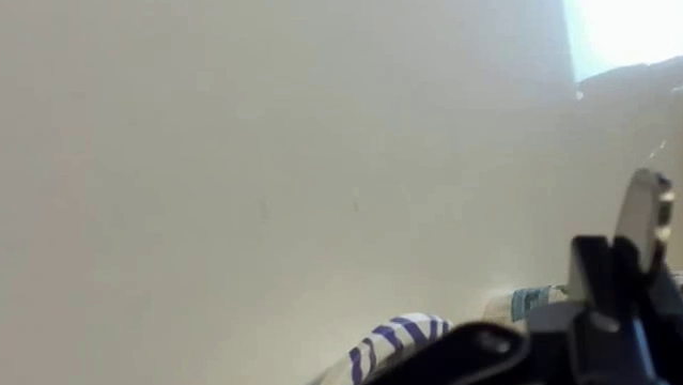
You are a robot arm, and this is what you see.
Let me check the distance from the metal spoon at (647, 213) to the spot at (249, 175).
16.8 centimetres
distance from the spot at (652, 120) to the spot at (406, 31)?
35.3 centimetres
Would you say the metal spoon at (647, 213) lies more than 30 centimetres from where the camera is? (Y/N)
N
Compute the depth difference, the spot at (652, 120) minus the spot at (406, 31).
26.7 centimetres
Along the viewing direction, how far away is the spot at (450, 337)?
12.1 centimetres
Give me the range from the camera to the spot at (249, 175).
28.5 centimetres
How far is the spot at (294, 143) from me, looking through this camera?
30.2 centimetres
